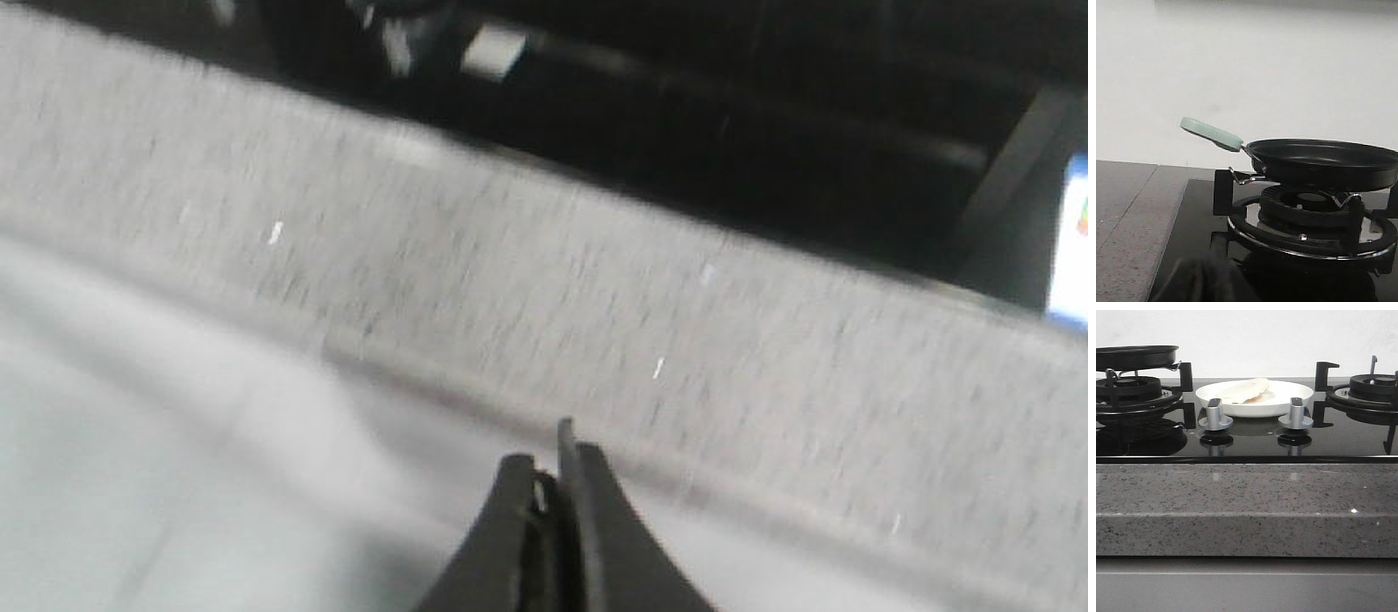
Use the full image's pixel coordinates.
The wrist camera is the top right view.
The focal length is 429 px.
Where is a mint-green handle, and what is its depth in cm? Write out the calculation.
Position in the image: (1211, 133)
Endpoints: (1180, 122), (1242, 147)
Size in pixels = √((1242 − 1180)² + (147 − 122)²) = 67 px
True size ≈ 6.0 cm
Distance from the camera = focal length × true size / size in pixels = 429 × 6.0 / 67 = 38.4 cm
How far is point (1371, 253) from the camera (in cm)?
40.7
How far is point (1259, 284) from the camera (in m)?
0.349
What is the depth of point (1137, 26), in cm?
68.7
